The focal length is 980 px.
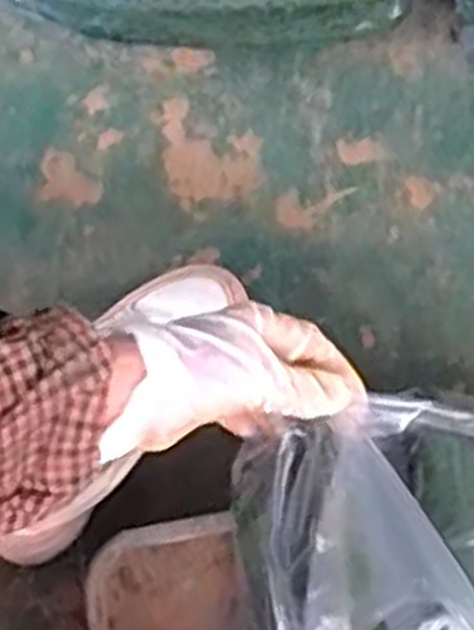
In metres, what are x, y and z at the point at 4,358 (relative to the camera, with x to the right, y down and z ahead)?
(-0.092, 0.017, 0.388)

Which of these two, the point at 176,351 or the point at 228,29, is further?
the point at 228,29

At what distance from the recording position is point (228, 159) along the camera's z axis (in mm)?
827

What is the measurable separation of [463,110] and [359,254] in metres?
0.173

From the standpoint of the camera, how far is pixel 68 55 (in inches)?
33.83

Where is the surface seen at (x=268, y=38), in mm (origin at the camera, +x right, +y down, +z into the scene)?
(27, -234, 808)

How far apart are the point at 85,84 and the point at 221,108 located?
12.3 centimetres

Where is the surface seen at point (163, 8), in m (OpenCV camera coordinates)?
(-0.060, -0.250, 0.777)

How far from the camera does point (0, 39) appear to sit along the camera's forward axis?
2.854ft

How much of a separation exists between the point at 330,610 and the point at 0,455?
149 millimetres

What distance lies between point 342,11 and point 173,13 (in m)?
0.138

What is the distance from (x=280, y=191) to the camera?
819mm

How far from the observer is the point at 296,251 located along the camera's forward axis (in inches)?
31.25

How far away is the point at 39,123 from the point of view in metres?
0.840

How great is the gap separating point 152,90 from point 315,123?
0.481 ft

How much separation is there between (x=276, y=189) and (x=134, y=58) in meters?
0.178

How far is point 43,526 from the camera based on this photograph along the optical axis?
2.142 ft

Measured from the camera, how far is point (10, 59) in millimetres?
862

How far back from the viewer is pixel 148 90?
0.849m

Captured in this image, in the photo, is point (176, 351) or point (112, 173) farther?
point (112, 173)
